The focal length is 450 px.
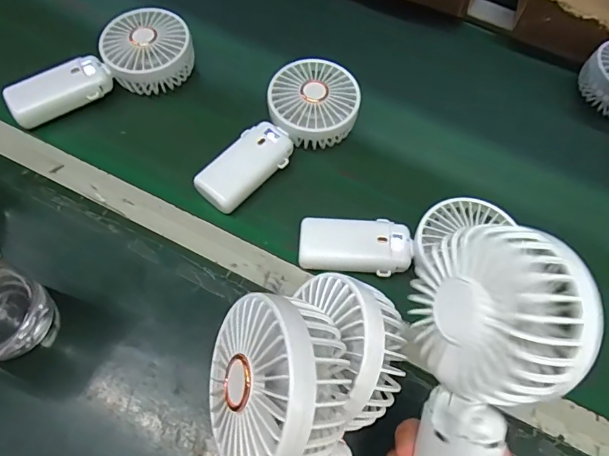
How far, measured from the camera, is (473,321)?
0.696 feet

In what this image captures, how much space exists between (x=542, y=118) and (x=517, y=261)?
38.3cm

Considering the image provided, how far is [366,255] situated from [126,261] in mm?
200

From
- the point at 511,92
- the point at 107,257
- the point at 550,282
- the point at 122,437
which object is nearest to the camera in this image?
the point at 550,282

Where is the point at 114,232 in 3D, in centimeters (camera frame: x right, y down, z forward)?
(-16.2, 0.4, 38.5)

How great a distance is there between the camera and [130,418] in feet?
1.06

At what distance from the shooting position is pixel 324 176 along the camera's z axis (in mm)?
436

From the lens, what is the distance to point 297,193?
1.401ft

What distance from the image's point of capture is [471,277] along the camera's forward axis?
21.5 cm

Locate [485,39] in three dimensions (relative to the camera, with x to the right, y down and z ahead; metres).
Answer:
(0.224, -0.233, 0.558)

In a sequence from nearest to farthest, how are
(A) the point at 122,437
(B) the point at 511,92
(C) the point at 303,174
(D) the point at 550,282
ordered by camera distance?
(D) the point at 550,282 → (A) the point at 122,437 → (C) the point at 303,174 → (B) the point at 511,92

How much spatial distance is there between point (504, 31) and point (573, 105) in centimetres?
12.6

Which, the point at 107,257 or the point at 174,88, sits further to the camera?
the point at 174,88

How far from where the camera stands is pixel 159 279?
14.46 inches

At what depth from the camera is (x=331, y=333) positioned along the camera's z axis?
0.23 m

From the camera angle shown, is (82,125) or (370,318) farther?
(82,125)

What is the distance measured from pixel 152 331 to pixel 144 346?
0.01 m

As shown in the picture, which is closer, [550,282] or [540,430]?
[550,282]

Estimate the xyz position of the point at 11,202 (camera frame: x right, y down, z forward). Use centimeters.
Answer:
(-25.8, -2.2, 39.8)

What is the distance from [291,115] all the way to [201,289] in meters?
0.18

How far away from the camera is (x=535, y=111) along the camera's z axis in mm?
517

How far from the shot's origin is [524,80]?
531mm

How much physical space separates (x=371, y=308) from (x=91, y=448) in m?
0.23
